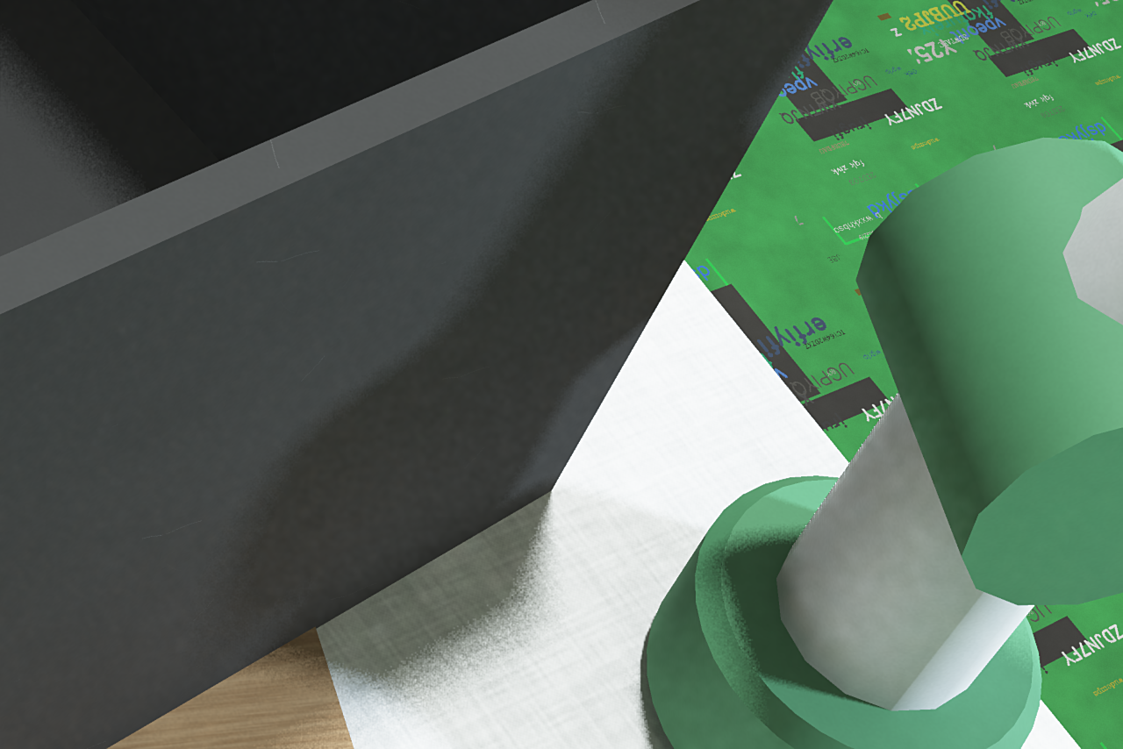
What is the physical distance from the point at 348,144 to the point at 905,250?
14.0 centimetres

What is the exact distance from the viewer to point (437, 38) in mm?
593

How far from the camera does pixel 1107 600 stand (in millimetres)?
1955

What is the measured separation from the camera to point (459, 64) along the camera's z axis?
453mm

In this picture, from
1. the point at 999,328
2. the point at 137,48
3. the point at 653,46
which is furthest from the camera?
the point at 137,48

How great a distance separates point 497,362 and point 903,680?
0.104m

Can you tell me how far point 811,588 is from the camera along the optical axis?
0.577 meters

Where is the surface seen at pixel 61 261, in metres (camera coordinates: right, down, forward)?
(-0.068, -0.015, 0.400)

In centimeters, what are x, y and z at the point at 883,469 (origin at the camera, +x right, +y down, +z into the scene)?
(6.1, 1.8, 55.3)

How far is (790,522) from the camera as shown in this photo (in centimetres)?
60.5

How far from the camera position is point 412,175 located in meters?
0.453

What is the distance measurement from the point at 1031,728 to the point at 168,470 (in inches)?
8.25

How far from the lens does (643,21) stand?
47.5 cm

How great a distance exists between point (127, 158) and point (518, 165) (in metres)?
0.191

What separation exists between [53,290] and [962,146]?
185.0 centimetres

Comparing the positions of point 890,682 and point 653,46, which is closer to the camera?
point 653,46

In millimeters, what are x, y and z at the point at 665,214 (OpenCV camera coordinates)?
(19, -30, 552)

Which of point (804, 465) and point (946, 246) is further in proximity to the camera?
point (804, 465)

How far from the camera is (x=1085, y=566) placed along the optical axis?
0.534 m

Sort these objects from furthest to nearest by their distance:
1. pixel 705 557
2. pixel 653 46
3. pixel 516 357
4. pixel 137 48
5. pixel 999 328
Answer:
pixel 137 48 → pixel 705 557 → pixel 516 357 → pixel 999 328 → pixel 653 46

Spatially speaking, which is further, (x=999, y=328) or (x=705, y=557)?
(x=705, y=557)

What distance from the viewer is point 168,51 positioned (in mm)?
657

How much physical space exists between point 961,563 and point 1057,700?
1367mm
